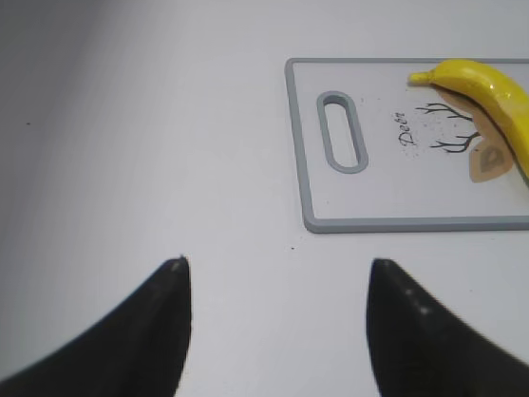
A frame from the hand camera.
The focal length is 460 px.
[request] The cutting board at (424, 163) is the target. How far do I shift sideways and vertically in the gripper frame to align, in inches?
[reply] It's 5.5 inches right and 3.0 inches down in the gripper's frame.
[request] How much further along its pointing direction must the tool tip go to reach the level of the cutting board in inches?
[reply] Roughly 12.4 inches ahead of the tips.
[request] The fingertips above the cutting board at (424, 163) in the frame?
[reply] No.
